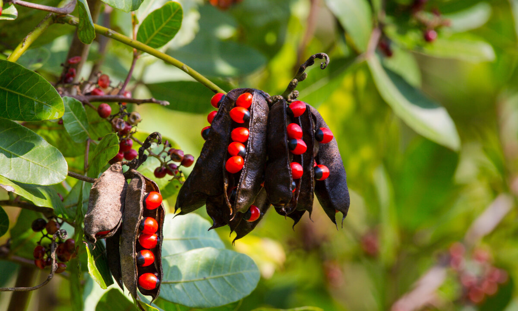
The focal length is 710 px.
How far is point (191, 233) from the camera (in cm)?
29.4
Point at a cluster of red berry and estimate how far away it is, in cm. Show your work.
Location: (148, 242)
Edges: (145, 288), (152, 191)
Size in the image = √((152 − 145)² + (288 − 191)²) = 97 px
Physical size ≈ 3.1 cm
Distance from the camera = focal length × physical size / size in the image = 710 × 3.1 / 97 = 22.7 cm
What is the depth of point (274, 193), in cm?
22.0
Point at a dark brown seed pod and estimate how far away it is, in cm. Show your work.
Location: (133, 235)
Edges: (135, 297), (139, 173)
Size in the image = √((139 − 135)² + (297 − 173)²) = 124 px
Physical size ≈ 3.9 cm
Distance from the camera = focal length × physical size / size in the image = 710 × 3.9 / 124 = 22.3 cm
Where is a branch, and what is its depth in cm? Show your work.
Location: (145, 49)
Edges: (58, 16), (225, 93)
Size in the image = √((225 − 58)² + (93 − 16)²) = 184 px
Physical size ≈ 6.2 cm
Distance from the camera = focal length × physical size / size in the image = 710 × 6.2 / 184 = 23.9 cm
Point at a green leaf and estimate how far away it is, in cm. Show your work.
Location: (207, 277)
Edges: (162, 281), (258, 274)
Size in the image = √((258 − 162)² + (281 − 274)²) = 96 px
Physical size ≈ 3.7 cm
Distance from the camera = focal length × physical size / size in the image = 710 × 3.7 / 96 = 27.4 cm
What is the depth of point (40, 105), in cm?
23.4
